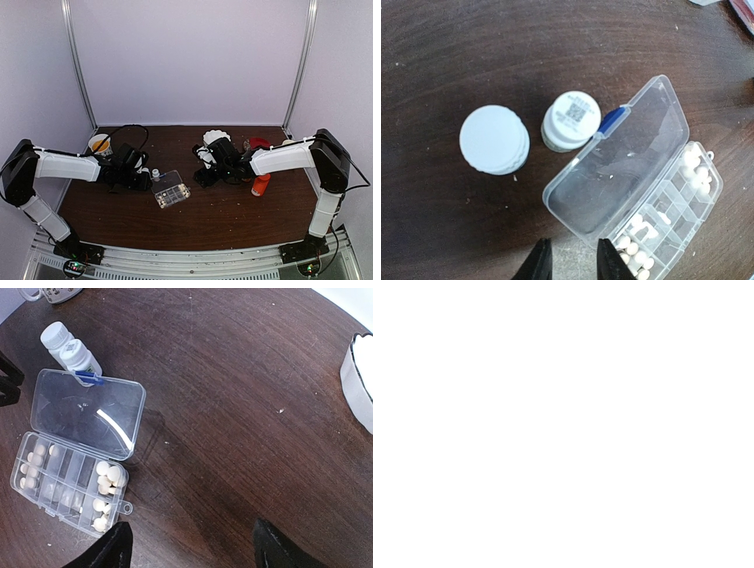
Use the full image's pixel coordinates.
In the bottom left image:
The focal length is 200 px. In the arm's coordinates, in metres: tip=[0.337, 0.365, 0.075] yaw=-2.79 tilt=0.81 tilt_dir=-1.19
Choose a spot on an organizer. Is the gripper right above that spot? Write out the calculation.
Organizer: at (70, 486)
Going straight down, the gripper lands at: (194, 522)
Offset right in the image ~ -0.114 m
Offset up in the image ~ 0.025 m
Image right, in the arm's axes = (cos(yaw), sin(yaw)) = (cos(-2.79), sin(-2.79)) = (-0.939, -0.344)
Image up, in the arm's axes = (-sin(yaw), cos(yaw)) = (0.344, -0.939)
Move = offset right * image right + offset up * image up = -0.114 * (-0.939, -0.344) + 0.025 * (0.344, -0.939) = (0.116, 0.016) m
Target = tip + move = (0.337, 0.365) + (0.116, 0.016) = (0.453, 0.381) m
Distance to move = sqrt(0.116**2 + 0.016**2) = 0.117 m
Lined up (within 0.02 m)? 0.117 >= 0.02, so no
